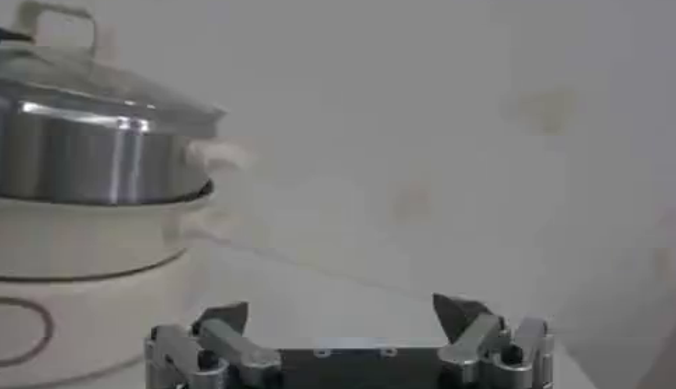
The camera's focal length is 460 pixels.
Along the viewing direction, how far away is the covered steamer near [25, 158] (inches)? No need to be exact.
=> around 11 inches
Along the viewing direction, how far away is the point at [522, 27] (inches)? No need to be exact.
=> around 25 inches
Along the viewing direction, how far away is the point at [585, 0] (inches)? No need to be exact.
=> around 25 inches
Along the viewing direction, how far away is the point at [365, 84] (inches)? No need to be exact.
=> around 27 inches
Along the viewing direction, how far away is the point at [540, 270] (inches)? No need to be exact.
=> around 27 inches
